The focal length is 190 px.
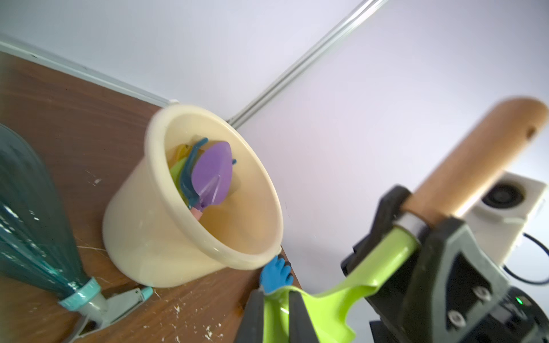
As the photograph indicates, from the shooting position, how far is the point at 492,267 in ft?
0.330

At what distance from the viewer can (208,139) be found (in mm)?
301

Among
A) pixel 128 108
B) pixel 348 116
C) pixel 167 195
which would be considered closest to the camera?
pixel 167 195

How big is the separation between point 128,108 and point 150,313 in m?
0.363

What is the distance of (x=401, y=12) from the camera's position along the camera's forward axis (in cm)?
52.6

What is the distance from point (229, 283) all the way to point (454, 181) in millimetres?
401

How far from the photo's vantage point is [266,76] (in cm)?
67.4

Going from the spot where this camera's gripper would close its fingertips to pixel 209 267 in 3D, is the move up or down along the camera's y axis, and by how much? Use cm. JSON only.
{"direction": "down", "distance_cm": 4.4}

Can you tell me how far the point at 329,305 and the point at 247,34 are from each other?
582 millimetres

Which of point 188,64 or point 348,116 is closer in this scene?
point 188,64

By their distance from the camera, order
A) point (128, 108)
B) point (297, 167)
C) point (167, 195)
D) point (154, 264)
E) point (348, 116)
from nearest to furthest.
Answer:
point (167, 195) → point (154, 264) → point (128, 108) → point (348, 116) → point (297, 167)

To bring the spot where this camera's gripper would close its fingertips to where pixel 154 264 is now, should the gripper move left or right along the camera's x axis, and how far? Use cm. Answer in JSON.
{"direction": "left", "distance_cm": 14.0}

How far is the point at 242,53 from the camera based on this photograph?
0.535 meters

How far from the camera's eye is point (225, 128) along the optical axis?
316 millimetres

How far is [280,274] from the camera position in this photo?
1.691 ft

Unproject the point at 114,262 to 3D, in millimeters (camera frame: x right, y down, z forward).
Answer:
(-207, 94, 247)

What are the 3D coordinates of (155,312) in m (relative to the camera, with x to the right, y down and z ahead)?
(-0.168, 0.168, 0.270)

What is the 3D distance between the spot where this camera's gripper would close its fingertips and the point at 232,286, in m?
0.349

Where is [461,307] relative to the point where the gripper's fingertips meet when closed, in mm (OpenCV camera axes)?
(102, 12, 8)

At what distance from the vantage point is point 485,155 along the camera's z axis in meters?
0.096

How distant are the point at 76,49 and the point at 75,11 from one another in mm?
64

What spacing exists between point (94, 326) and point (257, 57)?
0.640 meters

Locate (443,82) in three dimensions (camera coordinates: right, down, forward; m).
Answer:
(0.451, -0.255, 0.512)

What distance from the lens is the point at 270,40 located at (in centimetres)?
54.6

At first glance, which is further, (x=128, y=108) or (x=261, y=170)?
(x=128, y=108)

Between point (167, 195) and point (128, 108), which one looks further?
point (128, 108)
